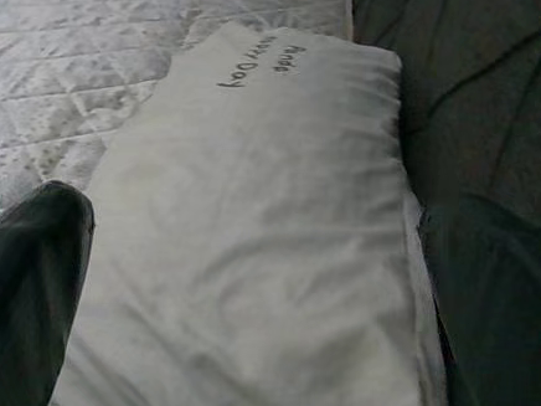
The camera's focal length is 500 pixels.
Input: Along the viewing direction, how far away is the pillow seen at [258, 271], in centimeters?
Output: 37.1 centimeters.
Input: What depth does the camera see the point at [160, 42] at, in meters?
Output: 0.918 meters.
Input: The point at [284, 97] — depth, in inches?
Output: 20.7 inches.
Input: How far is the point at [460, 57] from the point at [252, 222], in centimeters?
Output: 26.3 centimeters.
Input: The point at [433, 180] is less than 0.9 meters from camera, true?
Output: Yes.
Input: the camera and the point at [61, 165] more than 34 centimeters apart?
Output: Yes.
